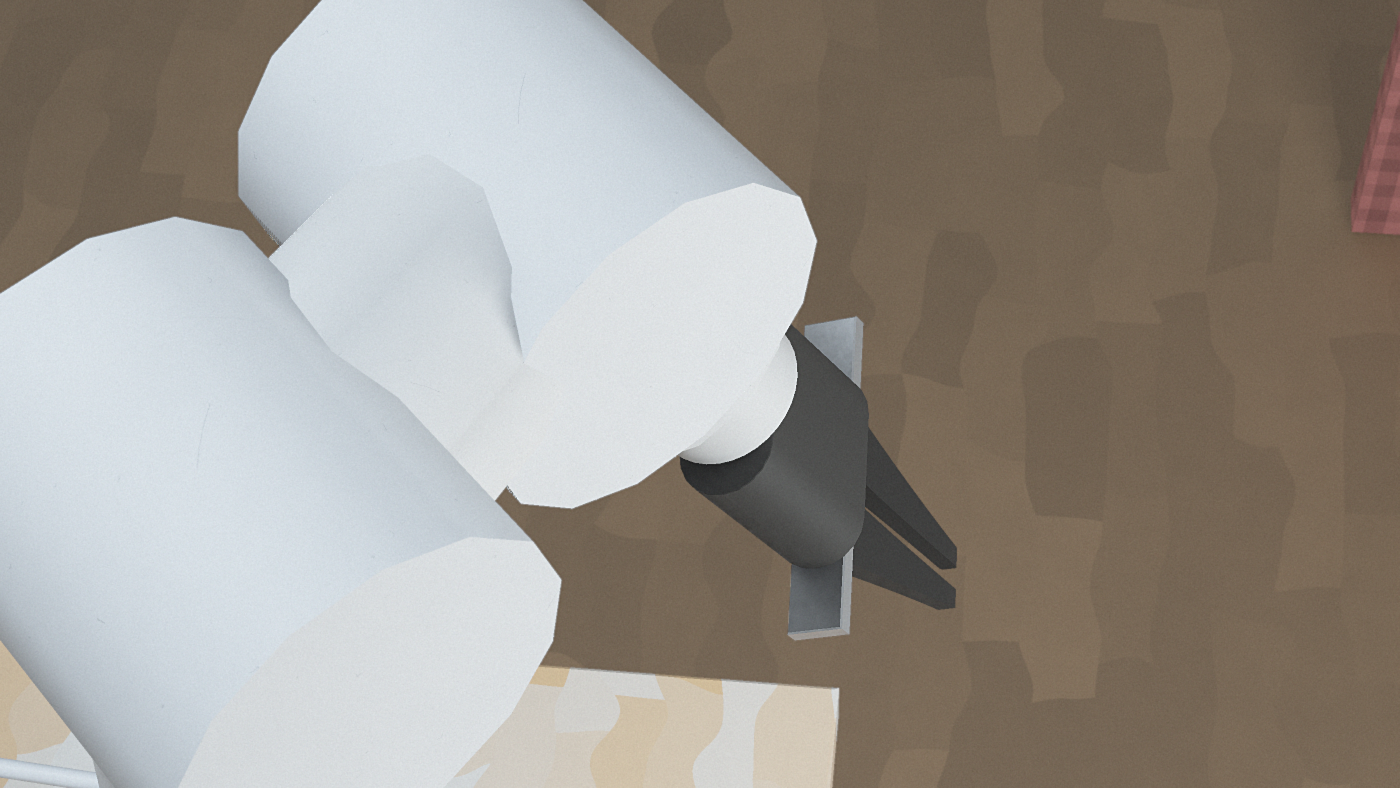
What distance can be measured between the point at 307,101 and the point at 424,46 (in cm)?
3.2

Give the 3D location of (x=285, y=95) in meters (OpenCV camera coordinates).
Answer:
(-0.101, -0.073, 0.652)

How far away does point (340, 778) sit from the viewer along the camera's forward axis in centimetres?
56.9

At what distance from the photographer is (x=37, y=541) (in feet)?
1.799

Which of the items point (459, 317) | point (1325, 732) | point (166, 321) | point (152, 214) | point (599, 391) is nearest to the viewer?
point (166, 321)

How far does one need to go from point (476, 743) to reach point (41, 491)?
0.116 metres

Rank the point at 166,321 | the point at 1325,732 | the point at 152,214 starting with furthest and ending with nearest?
the point at 152,214 → the point at 1325,732 → the point at 166,321

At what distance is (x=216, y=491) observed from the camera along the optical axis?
1.758 ft

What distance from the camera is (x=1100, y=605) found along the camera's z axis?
2113mm

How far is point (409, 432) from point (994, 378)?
5.576 ft

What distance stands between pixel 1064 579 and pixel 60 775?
1.174 metres

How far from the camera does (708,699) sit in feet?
3.972

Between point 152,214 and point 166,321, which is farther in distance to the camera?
point 152,214

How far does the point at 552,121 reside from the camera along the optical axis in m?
0.626

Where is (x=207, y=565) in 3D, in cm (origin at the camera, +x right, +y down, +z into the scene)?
(-9.7, 3.4, 52.8)

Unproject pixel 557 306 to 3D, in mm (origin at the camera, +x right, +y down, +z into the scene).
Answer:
(-32, -20, 605)

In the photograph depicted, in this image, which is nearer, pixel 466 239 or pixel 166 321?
pixel 166 321

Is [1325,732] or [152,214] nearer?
[1325,732]

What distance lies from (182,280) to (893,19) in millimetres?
1941

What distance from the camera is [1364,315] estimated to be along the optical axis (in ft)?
7.409

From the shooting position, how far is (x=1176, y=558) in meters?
2.134

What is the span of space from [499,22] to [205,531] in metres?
0.170

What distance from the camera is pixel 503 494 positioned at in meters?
2.193
